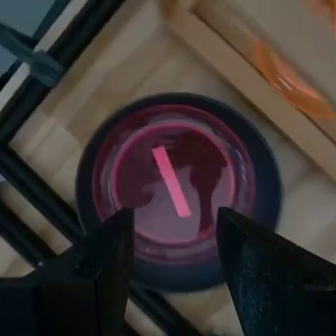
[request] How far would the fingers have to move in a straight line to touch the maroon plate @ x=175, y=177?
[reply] 19.7 centimetres
